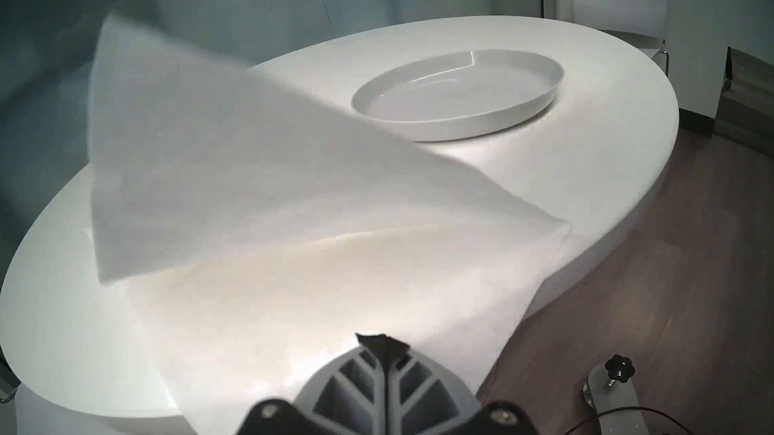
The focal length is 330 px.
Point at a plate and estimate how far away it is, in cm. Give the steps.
Pixel: (457, 94)
Opposite edges: (358, 112), (562, 78)
Size in the image = √((562 - 358)² + (112 - 78)²) = 207 px
Physical size ≈ 17.9 cm
Distance = focal length × physical size / size in the image = 330 × 17.9 / 207 = 28.5 cm
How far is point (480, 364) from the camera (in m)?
0.116
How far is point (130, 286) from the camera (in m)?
0.195
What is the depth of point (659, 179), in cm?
17.0
